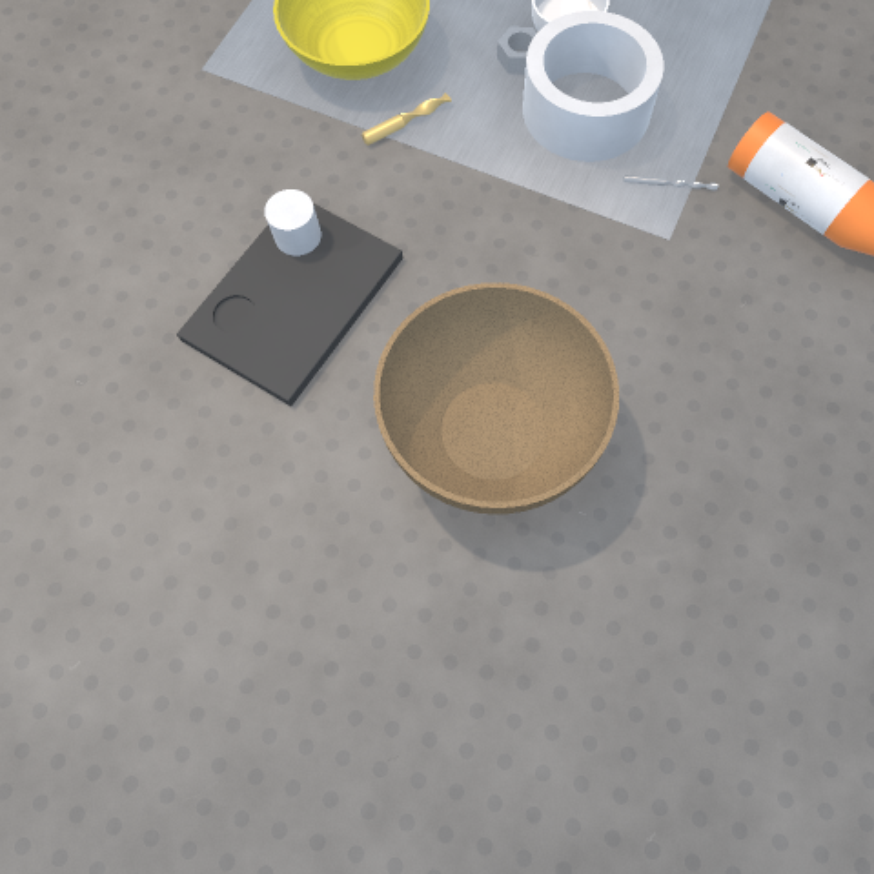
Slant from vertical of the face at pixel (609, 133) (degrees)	0°
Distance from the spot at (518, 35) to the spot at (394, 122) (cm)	13 cm
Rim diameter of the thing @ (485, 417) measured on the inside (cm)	14 cm
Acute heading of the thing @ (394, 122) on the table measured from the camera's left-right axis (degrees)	32°
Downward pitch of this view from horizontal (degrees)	69°
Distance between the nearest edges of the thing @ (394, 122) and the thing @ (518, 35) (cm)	6 cm
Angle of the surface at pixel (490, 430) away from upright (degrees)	90°
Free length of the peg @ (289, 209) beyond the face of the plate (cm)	3 cm
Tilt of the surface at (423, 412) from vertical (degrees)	44°
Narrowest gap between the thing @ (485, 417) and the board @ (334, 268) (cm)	7 cm
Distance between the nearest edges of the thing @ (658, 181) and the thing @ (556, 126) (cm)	2 cm
